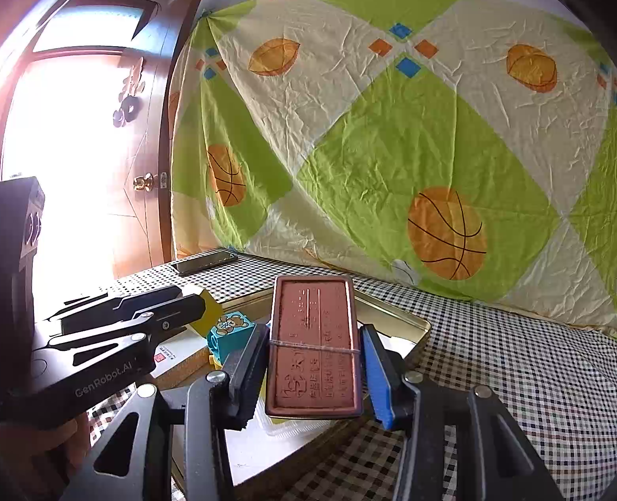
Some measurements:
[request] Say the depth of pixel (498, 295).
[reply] Somewhere near 344 mm.
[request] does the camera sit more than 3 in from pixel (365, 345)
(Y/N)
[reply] Y
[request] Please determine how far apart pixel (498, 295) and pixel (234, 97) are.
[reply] Roughly 747 mm in a straight line.
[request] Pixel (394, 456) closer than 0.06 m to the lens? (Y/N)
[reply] N
